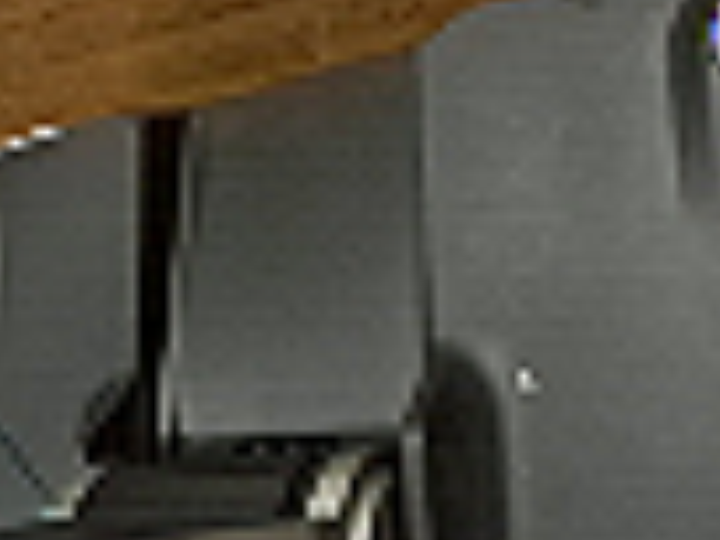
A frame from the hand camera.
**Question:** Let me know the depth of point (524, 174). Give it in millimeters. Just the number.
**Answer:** 498

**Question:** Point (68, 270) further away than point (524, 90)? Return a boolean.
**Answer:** true

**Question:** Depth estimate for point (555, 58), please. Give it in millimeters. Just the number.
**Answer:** 505

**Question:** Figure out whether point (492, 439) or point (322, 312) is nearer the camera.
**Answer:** point (492, 439)

